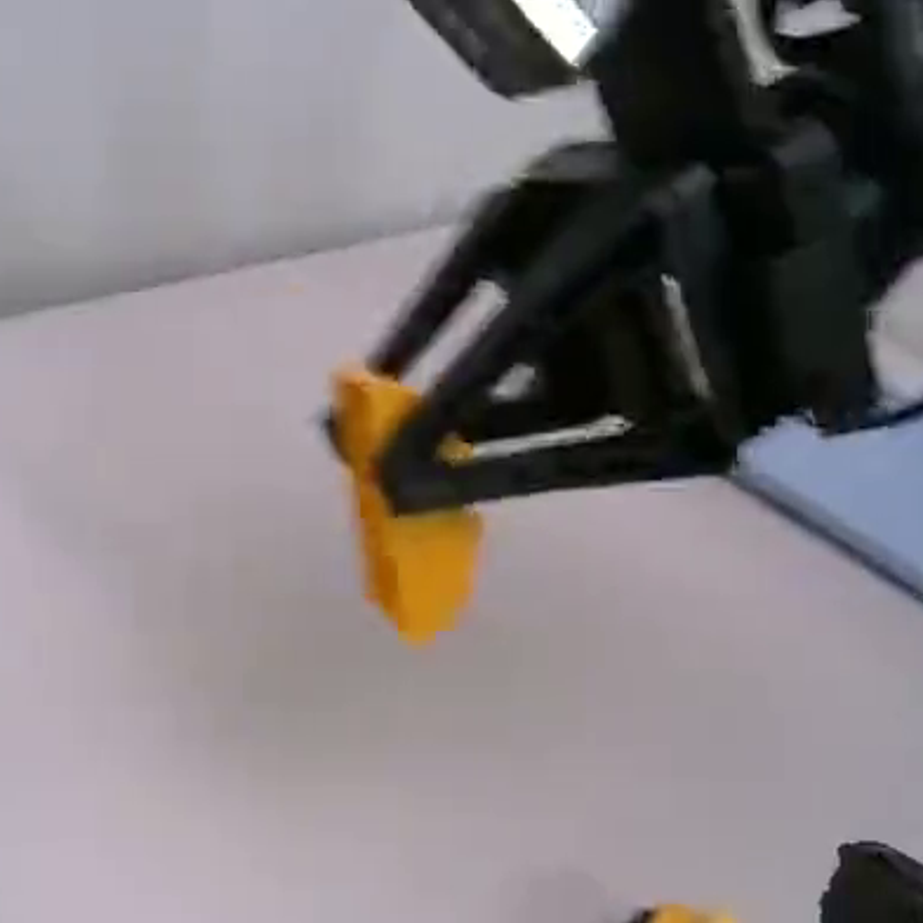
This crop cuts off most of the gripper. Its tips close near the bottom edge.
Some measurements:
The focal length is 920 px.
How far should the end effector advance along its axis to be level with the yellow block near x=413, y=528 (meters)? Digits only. 0.124
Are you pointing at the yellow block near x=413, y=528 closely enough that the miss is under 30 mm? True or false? True.
